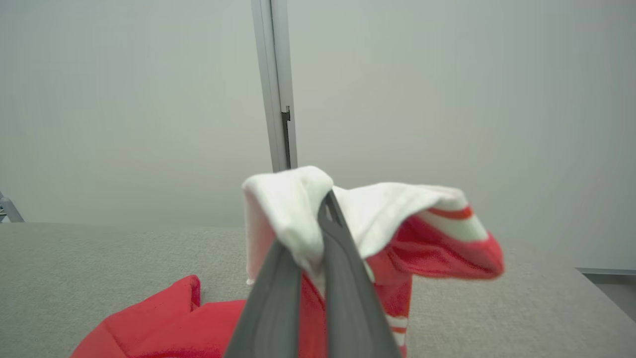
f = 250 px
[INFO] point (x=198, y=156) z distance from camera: 61.9 centimeters
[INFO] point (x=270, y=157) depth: 60.3 centimeters
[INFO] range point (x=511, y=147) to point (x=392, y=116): 27.5 centimeters
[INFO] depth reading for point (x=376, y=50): 47.7 centimeters
